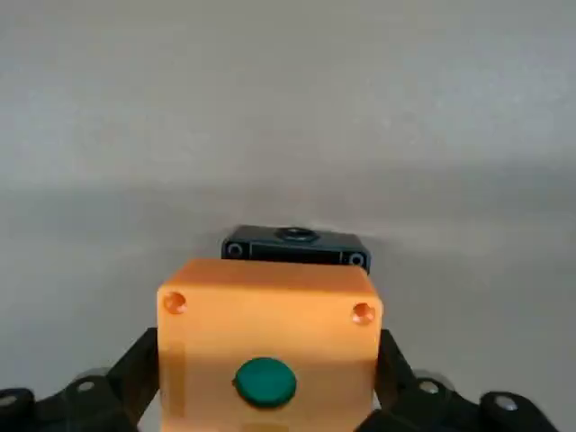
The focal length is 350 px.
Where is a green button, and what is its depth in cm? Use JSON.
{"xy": [265, 379], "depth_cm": 11.7}
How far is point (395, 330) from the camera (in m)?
0.20
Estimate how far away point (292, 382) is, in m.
0.12
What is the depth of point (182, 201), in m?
0.19
